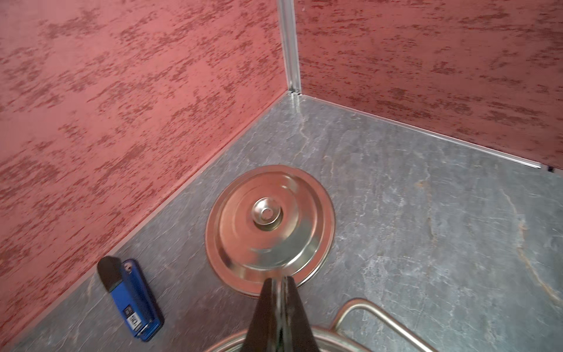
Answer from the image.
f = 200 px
How long is it, the blue stapler? [centimeters] A rough figure will do. Answer: Approximately 15 centimetres
The blue stapler is how far from the camera? [centimeters] A rough figure will do. Answer: Approximately 34 centimetres
